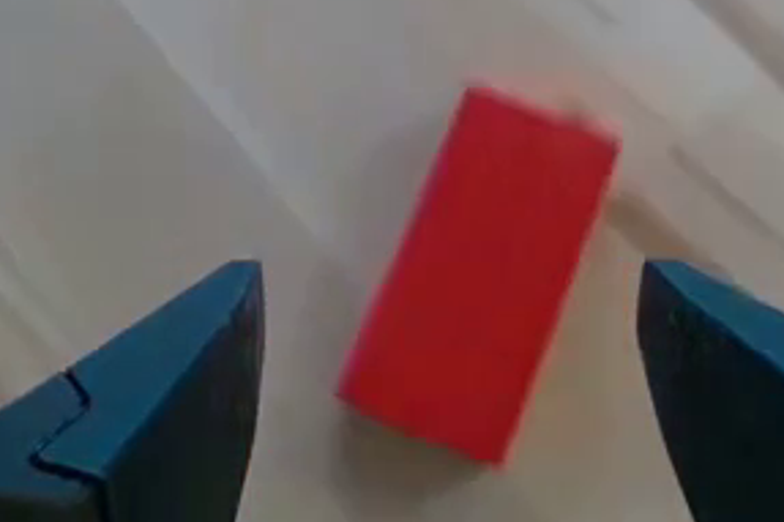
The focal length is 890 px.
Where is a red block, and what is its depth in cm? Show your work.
Pixel: (476, 315)
Endpoints: (416, 437), (545, 106)
Size in pixels = sqrt((545 - 416)^2 + (437 - 106)^2) = 355 px
True size: about 6.2 cm
Distance from the camera = focal length * true size / size in pixels = 890 * 6.2 / 355 = 15.5 cm
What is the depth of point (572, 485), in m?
0.157
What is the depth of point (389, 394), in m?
0.149
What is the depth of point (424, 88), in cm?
18.0
